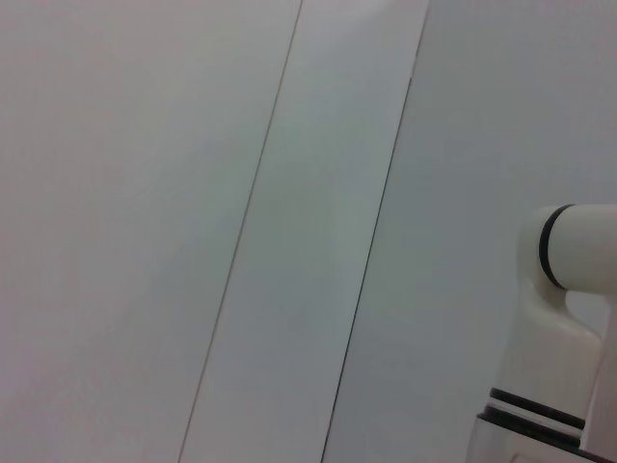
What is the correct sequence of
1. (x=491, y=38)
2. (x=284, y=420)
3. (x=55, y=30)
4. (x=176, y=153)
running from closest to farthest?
(x=55, y=30), (x=176, y=153), (x=284, y=420), (x=491, y=38)

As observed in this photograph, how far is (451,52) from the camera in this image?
3.588 feet

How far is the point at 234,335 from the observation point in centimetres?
74.6

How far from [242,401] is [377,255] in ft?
1.301

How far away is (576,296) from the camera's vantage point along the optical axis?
932mm

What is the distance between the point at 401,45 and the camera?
1.053m

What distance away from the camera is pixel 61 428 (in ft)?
1.770

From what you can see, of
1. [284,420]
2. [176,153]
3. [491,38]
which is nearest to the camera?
[176,153]

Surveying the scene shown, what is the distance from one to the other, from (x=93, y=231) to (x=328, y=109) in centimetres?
43.7

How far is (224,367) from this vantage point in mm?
739

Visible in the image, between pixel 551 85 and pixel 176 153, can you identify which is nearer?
pixel 176 153

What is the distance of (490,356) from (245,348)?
0.423 meters

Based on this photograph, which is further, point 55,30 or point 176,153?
point 176,153

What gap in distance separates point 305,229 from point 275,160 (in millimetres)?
135

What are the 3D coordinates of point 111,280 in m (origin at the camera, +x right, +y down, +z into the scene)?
(-0.181, 0.044, 0.561)

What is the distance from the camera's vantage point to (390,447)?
3.229ft

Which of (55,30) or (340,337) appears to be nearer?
(55,30)

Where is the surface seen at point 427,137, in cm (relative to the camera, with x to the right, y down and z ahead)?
(22.9, -17.7, 107.4)

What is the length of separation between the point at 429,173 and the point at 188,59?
0.576 m

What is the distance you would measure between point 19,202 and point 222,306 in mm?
298

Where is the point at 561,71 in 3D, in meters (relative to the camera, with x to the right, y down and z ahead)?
(0.441, -0.276, 1.008)

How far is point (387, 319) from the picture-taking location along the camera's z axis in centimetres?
103.0

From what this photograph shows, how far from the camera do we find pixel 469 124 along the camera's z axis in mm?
1049
